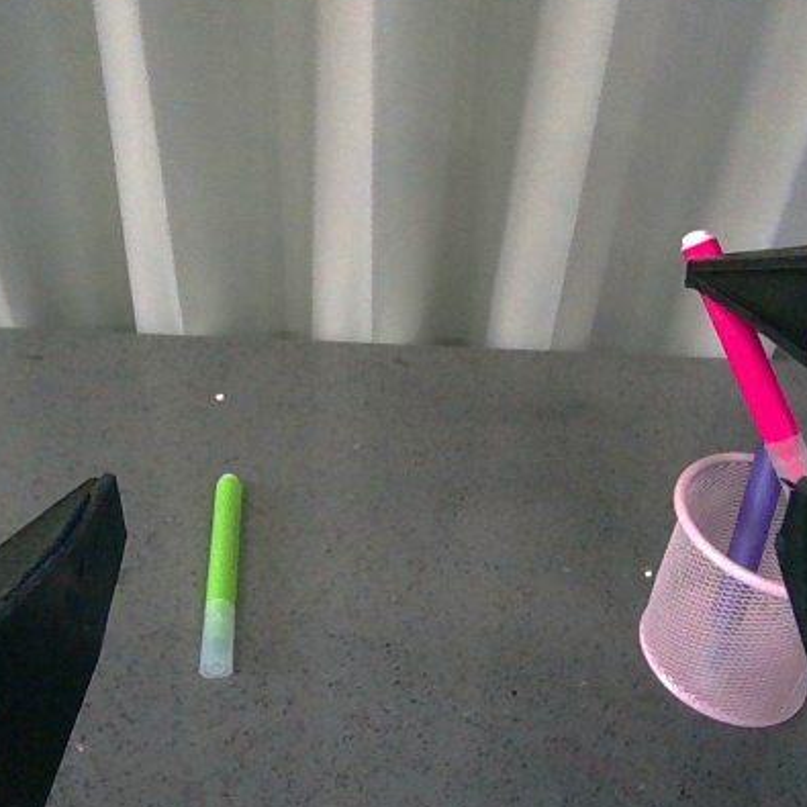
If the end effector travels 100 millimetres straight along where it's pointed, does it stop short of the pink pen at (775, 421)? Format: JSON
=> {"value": true}
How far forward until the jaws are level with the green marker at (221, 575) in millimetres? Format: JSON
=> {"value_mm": 239}
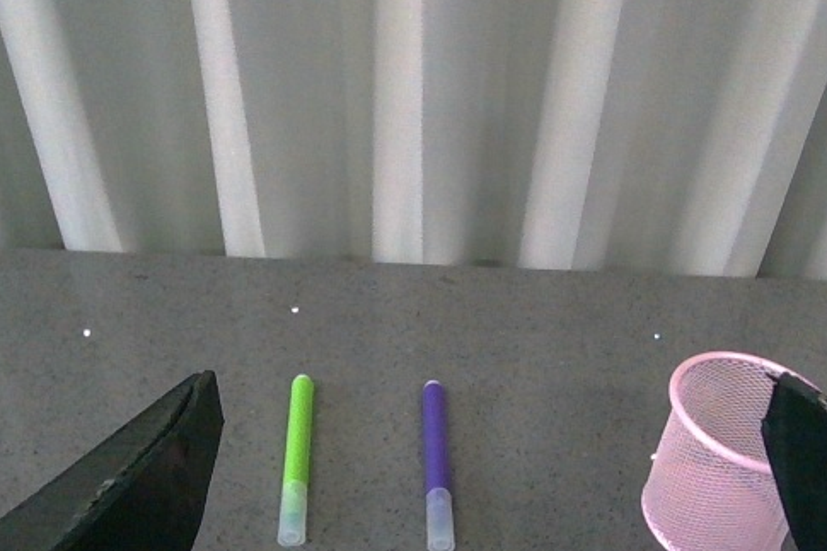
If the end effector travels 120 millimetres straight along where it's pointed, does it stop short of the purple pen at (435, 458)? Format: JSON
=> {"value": true}
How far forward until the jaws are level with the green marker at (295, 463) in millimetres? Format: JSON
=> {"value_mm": 232}
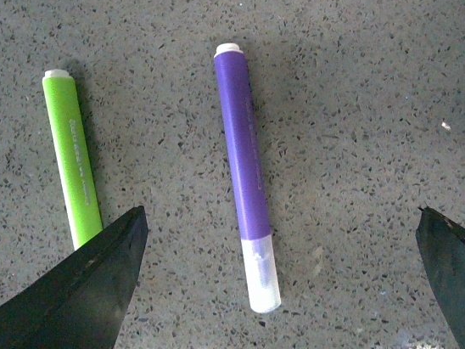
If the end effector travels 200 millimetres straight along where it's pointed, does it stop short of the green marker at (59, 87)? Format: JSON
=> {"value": false}
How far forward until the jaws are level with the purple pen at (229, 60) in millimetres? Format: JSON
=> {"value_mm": 88}
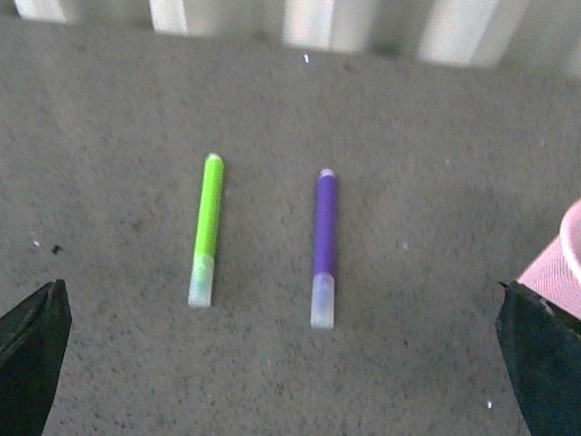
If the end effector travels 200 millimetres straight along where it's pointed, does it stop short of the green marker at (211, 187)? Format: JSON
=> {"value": true}
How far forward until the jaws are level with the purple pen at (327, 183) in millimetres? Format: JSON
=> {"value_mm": 302}
